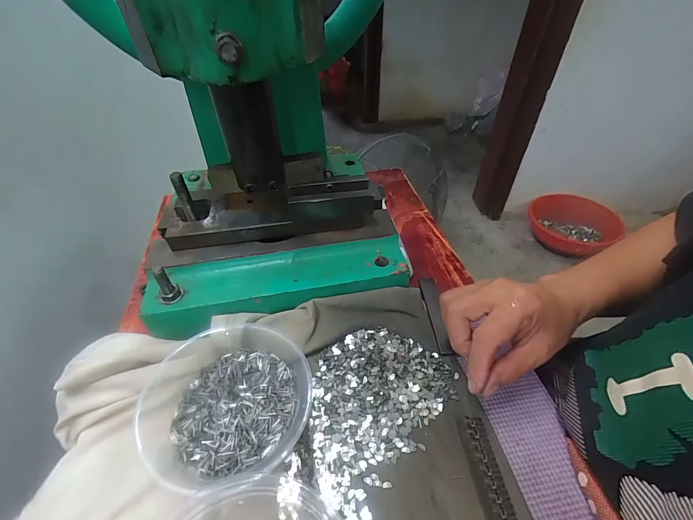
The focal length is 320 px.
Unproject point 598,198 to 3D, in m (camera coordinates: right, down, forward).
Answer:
(1.246, -0.305, 1.606)

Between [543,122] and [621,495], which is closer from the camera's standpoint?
[621,495]

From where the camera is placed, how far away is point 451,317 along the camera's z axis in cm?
25.1

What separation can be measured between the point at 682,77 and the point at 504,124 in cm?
64.7

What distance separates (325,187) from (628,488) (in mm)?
323

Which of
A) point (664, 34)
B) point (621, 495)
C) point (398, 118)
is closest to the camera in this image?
point (621, 495)

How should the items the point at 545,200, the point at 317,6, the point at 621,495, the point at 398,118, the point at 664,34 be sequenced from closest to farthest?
the point at 621,495 < the point at 317,6 < the point at 664,34 < the point at 545,200 < the point at 398,118

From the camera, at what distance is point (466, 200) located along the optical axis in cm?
180.0

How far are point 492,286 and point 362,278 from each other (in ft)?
0.387

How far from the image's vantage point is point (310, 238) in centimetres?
34.4

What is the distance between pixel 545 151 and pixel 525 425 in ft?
4.781

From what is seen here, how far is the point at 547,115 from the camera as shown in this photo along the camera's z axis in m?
1.270

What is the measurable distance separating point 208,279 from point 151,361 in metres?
0.088

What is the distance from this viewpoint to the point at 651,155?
146.0 centimetres

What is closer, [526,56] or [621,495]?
[621,495]

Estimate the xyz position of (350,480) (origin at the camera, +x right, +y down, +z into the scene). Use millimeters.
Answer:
(3, 159, 235)

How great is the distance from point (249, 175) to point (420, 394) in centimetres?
25.4

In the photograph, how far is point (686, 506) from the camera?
16.2 cm

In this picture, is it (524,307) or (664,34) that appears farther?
(664,34)

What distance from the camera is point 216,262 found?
0.325 m

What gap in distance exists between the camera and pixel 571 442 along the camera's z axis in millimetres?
243

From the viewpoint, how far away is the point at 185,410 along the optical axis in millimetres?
256

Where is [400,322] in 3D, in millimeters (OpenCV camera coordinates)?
(54, 62, 324)
